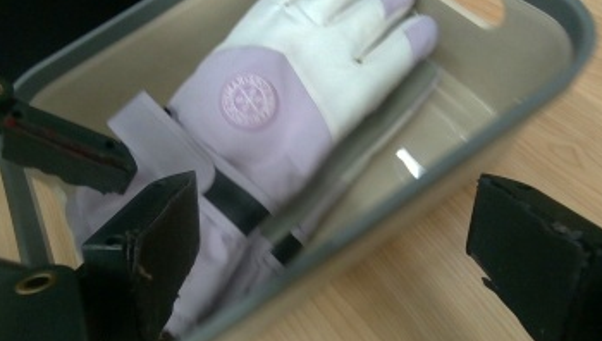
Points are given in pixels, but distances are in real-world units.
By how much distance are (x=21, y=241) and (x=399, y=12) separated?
23.5cm

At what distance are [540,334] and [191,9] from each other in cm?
24.9

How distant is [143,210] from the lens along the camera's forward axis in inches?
2.91

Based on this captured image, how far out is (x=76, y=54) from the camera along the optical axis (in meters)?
0.226

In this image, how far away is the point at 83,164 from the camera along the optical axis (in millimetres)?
125

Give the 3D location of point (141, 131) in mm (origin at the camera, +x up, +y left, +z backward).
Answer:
(20, 82, -192)

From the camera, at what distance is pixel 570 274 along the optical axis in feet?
0.217

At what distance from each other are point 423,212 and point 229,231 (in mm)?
119

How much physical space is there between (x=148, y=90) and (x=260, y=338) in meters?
0.182

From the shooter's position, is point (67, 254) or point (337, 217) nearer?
point (337, 217)

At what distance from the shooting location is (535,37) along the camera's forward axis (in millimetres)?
188

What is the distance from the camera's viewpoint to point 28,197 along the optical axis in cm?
19.1

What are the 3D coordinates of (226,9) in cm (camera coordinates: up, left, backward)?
(10.9, 5.1, -25.6)

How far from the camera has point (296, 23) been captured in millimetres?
212

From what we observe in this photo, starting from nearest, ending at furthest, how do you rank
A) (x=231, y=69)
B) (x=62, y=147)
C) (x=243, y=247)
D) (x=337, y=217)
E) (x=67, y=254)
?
(x=62, y=147), (x=243, y=247), (x=231, y=69), (x=337, y=217), (x=67, y=254)

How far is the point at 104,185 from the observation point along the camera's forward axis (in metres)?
0.132

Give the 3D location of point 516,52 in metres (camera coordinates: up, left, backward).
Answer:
(0.064, -0.117, -0.204)

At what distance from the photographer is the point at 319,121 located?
0.632 feet

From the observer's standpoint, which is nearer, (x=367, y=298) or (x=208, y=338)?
(x=208, y=338)

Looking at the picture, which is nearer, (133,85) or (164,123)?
(164,123)

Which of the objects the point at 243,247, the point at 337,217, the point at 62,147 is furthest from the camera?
the point at 337,217

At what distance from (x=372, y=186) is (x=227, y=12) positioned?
15.4cm

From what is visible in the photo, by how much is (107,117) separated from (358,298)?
0.672 ft
